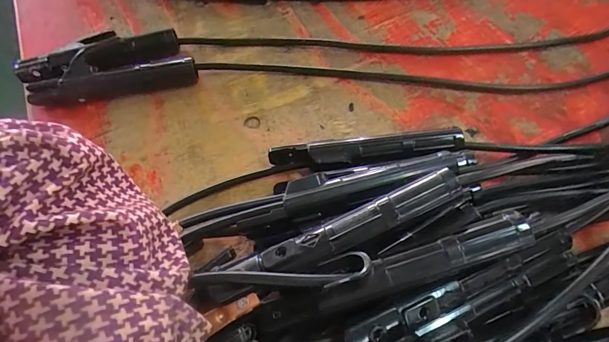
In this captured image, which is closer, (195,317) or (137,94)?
(195,317)

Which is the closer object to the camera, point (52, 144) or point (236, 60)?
point (52, 144)

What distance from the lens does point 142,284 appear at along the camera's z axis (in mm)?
216

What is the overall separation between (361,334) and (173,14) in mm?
504

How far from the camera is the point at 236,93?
455 mm

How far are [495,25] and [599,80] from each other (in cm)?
13.4

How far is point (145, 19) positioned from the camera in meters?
0.56

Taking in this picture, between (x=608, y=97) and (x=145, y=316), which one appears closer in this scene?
(x=145, y=316)

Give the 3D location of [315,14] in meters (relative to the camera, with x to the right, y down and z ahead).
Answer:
(0.016, -0.216, 0.519)

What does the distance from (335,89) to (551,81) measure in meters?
0.25

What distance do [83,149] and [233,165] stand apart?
0.17m

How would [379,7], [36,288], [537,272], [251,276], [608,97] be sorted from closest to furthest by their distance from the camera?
[36,288] → [251,276] → [537,272] → [608,97] → [379,7]

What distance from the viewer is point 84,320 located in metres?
0.18

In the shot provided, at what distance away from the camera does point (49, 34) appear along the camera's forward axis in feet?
2.06

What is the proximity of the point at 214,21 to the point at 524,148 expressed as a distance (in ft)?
1.43

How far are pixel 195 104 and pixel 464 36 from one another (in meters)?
0.35

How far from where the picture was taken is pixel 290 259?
261 millimetres

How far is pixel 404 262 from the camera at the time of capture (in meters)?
0.26

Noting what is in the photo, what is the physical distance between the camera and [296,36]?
1.625 feet

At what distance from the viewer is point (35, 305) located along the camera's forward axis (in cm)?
17.8

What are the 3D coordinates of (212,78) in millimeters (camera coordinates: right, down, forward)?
(-114, -116, 468)

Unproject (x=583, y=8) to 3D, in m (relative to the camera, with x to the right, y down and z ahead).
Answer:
(0.366, -0.214, 0.494)

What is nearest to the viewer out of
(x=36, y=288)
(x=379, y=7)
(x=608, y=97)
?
(x=36, y=288)
